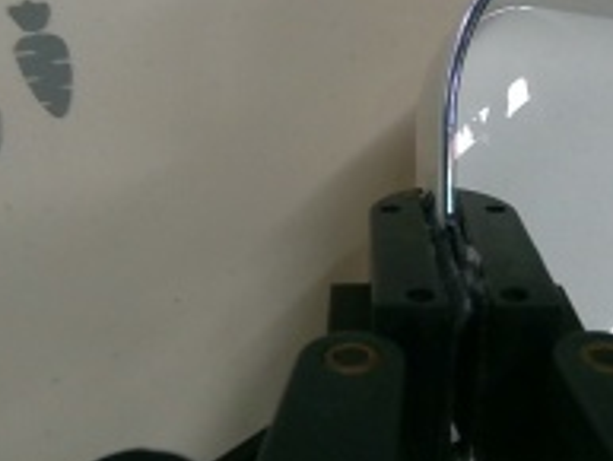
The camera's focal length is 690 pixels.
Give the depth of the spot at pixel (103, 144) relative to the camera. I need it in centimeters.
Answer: 12.6 centimeters.
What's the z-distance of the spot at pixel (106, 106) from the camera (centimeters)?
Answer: Estimated at 12.6 centimeters.
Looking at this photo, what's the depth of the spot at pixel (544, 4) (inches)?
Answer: The depth is 5.5 inches.
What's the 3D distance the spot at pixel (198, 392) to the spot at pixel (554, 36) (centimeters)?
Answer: That's roughly 10.4 centimeters.
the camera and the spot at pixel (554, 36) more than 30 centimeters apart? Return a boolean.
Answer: False
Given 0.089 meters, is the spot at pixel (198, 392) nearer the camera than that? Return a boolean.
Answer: False
